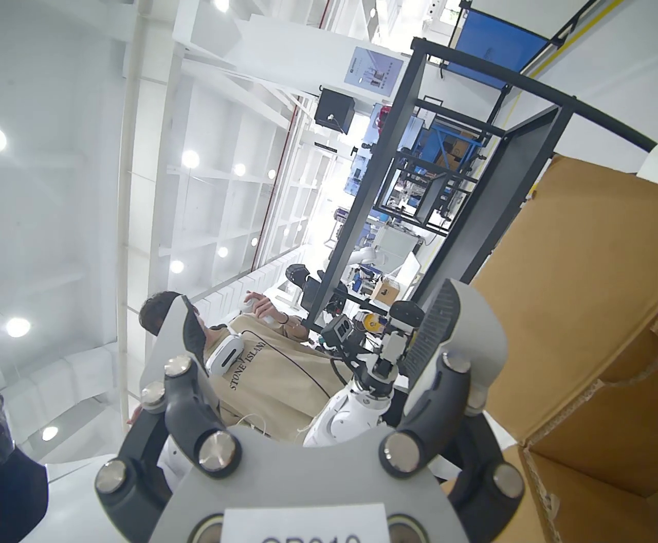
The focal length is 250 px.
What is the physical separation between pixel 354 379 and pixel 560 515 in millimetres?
289

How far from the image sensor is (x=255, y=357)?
912 millimetres

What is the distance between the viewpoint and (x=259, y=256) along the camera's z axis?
5699mm

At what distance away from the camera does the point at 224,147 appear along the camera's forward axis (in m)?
4.115

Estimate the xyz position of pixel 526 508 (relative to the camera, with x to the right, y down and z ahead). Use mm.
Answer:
(160, 181, 171)

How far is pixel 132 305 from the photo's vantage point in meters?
3.668

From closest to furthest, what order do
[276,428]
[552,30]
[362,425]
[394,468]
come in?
[394,468], [362,425], [276,428], [552,30]

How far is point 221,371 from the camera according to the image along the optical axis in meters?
0.875

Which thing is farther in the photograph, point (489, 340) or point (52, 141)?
point (52, 141)

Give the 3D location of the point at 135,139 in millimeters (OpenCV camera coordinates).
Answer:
(-2325, -1679, 3005)

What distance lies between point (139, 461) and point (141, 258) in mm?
4205

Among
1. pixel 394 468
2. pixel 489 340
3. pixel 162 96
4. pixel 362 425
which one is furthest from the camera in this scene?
pixel 162 96

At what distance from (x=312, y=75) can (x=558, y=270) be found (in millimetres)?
3904

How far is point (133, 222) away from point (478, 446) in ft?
13.871

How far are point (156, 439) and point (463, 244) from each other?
2.724ft

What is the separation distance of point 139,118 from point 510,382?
4152 millimetres

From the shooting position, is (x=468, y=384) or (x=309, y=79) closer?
(x=468, y=384)

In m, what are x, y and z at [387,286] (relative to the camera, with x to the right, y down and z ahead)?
(0.482, 0.114, 1.782)

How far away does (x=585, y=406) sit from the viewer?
173mm

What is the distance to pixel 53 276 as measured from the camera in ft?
9.459

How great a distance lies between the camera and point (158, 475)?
0.069m

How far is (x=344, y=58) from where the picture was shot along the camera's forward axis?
297.8cm

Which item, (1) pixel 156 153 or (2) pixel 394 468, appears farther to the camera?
(1) pixel 156 153
